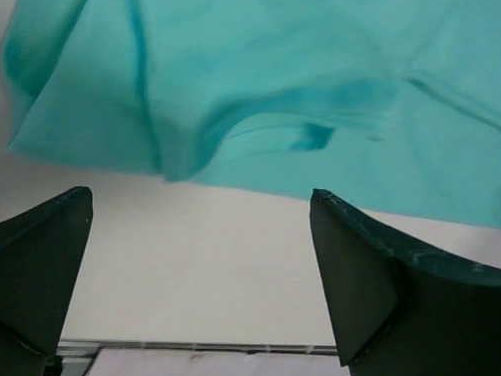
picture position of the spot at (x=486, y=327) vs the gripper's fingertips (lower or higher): lower
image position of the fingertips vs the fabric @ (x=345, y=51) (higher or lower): lower
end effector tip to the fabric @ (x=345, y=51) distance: 166 millimetres
